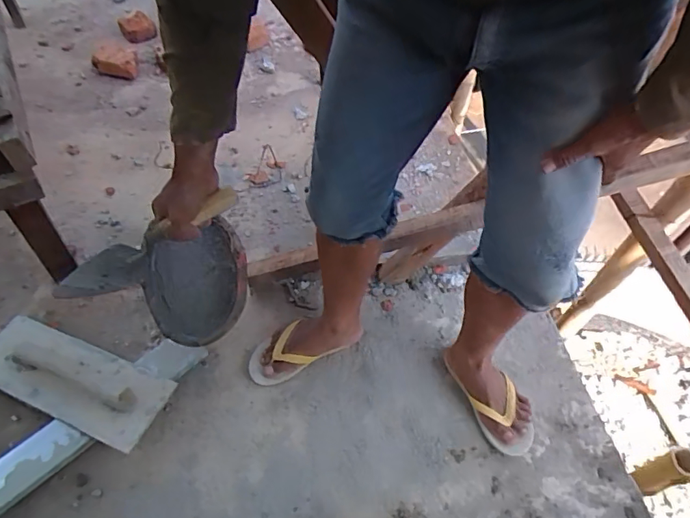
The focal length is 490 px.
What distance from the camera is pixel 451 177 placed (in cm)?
139.7

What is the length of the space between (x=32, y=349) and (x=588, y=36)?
1118mm

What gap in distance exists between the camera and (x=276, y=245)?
1234 millimetres

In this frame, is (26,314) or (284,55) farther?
(284,55)

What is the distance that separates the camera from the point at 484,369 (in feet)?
3.16

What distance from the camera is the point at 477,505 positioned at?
35.51 inches

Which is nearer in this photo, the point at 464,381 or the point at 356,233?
the point at 356,233

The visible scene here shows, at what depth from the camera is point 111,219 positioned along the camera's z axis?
1255mm

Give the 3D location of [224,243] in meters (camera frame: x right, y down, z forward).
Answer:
(-0.236, -0.031, 0.944)

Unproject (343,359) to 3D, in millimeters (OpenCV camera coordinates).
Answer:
(-4, 219, 1057)

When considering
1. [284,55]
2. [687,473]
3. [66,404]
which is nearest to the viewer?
[66,404]

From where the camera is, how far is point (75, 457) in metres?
0.92

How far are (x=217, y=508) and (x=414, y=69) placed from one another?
2.638 feet

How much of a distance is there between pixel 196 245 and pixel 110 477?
46.4cm

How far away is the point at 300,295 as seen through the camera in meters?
1.14

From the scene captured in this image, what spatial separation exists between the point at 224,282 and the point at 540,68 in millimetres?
640

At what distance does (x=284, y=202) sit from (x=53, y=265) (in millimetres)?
566

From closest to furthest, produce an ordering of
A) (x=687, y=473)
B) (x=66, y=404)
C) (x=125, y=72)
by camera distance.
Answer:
(x=66, y=404), (x=687, y=473), (x=125, y=72)

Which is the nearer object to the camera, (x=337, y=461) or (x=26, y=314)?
(x=337, y=461)

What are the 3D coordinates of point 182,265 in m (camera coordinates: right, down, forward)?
(-0.307, 0.012, 0.913)

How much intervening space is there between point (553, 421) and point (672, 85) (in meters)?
0.76

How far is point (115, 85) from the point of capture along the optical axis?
1.57 meters

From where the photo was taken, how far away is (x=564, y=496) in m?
0.92
